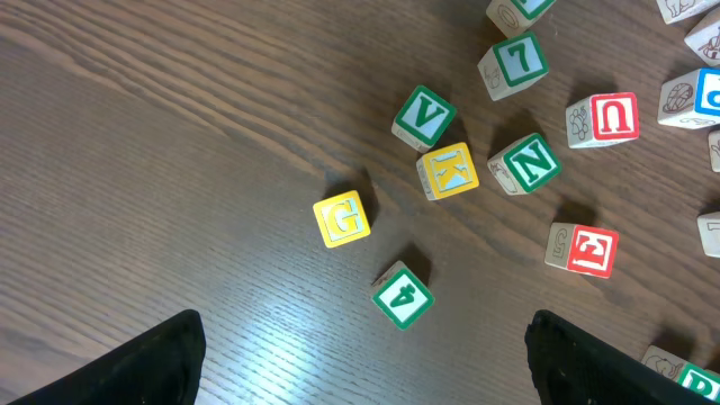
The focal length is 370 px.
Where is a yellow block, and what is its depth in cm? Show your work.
Pixel: (341, 217)
Edges: (334, 197), (349, 241)
Apparent size = √((349 - 334)² + (241 - 197)²) = 46 px
True size ≈ 2.9 cm
Distance from the camera = focal length × true size / apparent size = 370 × 2.9 / 46 = 23.3 cm
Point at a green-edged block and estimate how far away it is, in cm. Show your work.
Pixel: (403, 298)
Edges: (388, 281), (420, 316)
Apparent size = √((420 - 388)² + (316 - 281)²) = 47 px
True size ≈ 3.0 cm
Distance from the camera = focal length × true size / apparent size = 370 × 3.0 / 47 = 23.6 cm
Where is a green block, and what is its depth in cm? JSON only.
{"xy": [701, 380], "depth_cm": 23.1}
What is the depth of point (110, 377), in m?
0.065
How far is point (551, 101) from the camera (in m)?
0.264
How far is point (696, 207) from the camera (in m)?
0.262
